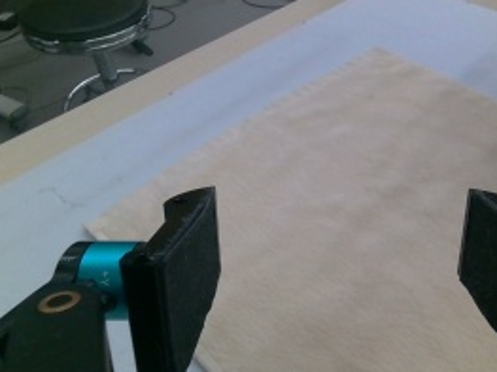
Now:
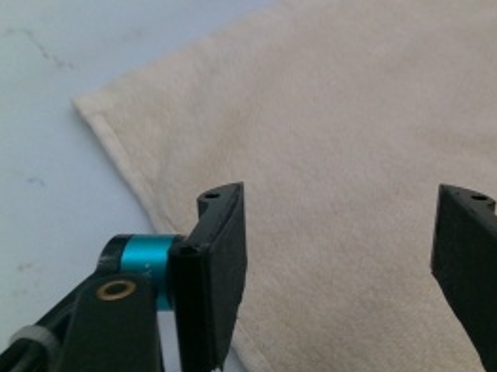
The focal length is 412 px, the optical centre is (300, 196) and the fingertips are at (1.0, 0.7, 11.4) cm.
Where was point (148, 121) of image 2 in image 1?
[129, 230]
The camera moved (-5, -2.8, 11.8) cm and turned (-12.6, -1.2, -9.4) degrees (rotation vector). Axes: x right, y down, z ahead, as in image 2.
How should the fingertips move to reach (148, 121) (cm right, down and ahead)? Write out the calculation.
In image 1: (129, 230)
Lens distortion: small, but the parallax is too slight for a reliable depth
Estimated depth ≈ 17.6 cm
Right of the camera = (x - centre x) · depth / focal length = (148 - 300) · 17.6 / 412 = -6.5 cm
Down from the camera = (y - centre y) · depth / focal length = (121 - 196) · 17.6 / 412 = -3.2 cm
Offset = (right, down, depth) - fingertips = (-6.5, -3.2, 17.6) - (1.0, 0.7, 11.4) = (-7.5, -3.9, 6.2) cm
Would closing now pinch that exact spot? no
